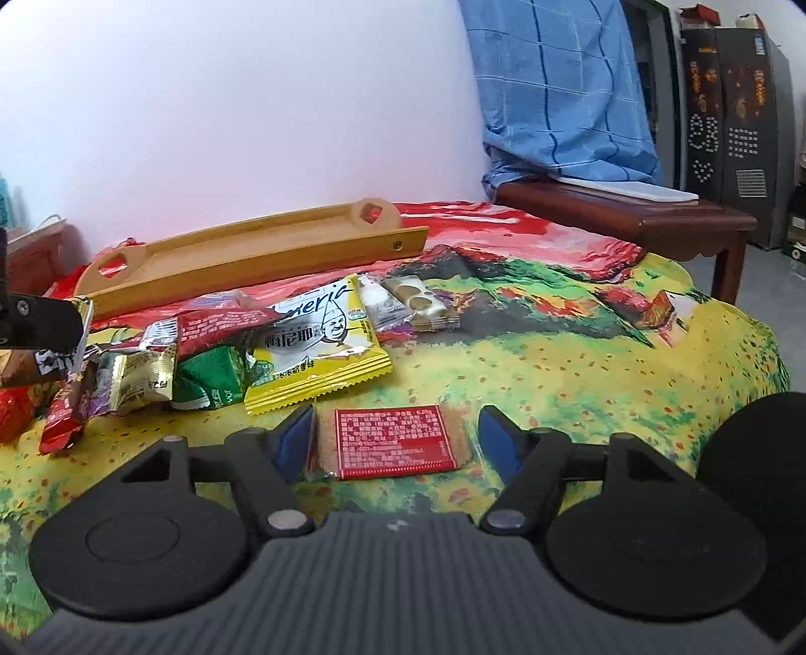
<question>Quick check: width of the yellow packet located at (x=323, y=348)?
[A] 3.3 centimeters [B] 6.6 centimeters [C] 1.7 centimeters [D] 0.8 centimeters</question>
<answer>B</answer>
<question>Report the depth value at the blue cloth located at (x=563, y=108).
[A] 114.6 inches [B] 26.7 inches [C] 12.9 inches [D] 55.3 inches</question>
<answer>B</answer>
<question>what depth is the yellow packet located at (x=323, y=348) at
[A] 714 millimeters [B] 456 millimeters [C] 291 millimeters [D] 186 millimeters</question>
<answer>D</answer>
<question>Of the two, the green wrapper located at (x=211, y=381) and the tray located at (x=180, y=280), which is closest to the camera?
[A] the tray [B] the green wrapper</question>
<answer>B</answer>
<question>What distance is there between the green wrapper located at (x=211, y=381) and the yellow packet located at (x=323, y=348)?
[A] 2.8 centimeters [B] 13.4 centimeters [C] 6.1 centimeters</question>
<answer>C</answer>
